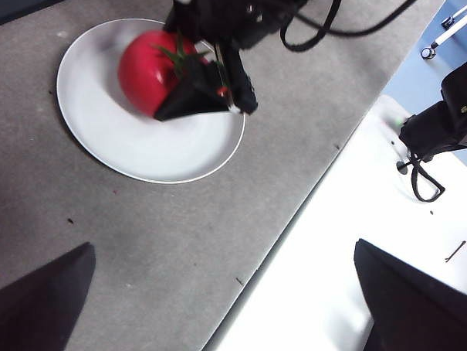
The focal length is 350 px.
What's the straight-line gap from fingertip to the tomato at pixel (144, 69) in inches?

The distance separating the tomato at pixel (144, 69) from the fingertips is 8.9 in.

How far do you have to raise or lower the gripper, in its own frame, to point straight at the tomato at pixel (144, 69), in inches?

The up/down offset of the tomato at pixel (144, 69) from the tool axis, in the gripper's frame, is 1.7 in up.

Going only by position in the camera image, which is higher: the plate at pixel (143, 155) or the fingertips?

In the camera image, the plate at pixel (143, 155) appears higher than the fingertips.

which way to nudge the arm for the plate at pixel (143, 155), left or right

Horizontally, the plate at pixel (143, 155) is offset from the gripper to the left.

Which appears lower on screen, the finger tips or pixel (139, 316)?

Pixel (139, 316) is lower in the photo.

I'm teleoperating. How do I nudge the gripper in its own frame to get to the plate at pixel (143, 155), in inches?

Using the gripper's own axes, the move from the fingertips to the plate at pixel (143, 155) is 3.2 in left, 1.5 in down and 8.4 in forward.

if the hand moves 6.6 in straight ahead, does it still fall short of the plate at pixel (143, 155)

yes

